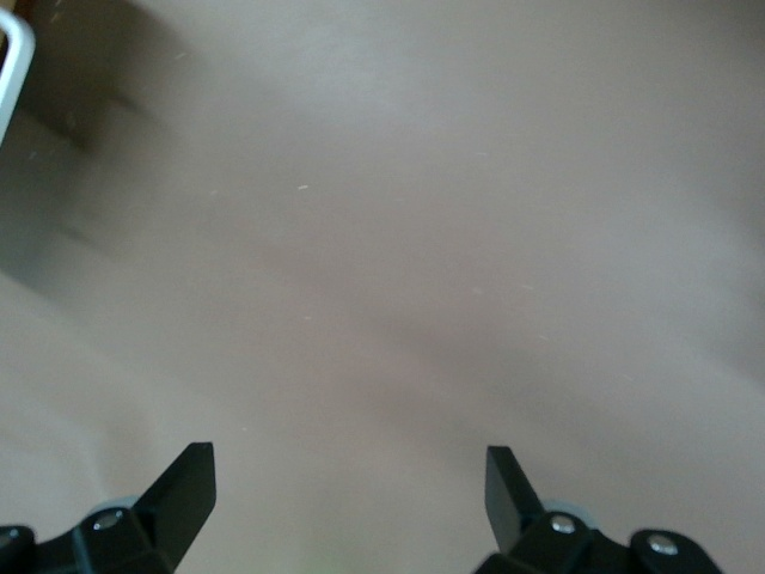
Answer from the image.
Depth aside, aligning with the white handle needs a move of 0.279 m to the left and 0.229 m up.
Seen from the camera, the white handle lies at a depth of 0.373 m.
